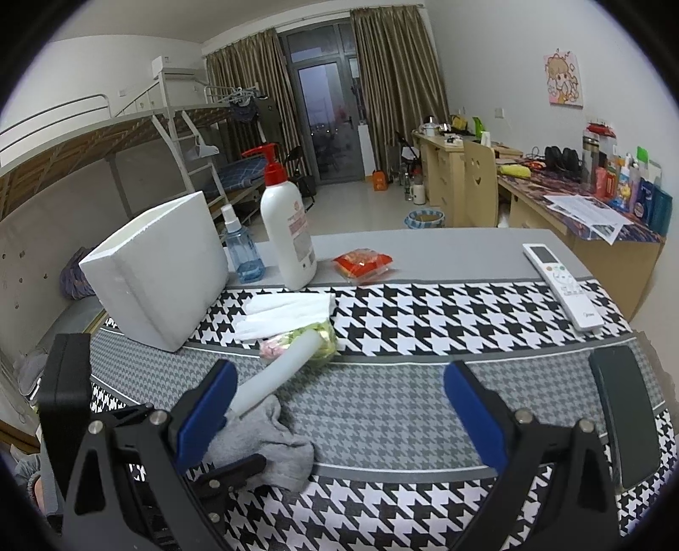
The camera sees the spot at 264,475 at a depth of 15.2 cm.
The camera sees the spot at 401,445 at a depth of 17.4 cm.
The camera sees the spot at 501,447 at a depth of 5.7 cm.
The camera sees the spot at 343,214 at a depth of 266.7 cm.
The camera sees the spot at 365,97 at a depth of 284.1 cm.
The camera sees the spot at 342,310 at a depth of 31.6 cm.
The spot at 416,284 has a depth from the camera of 33.4 cm.
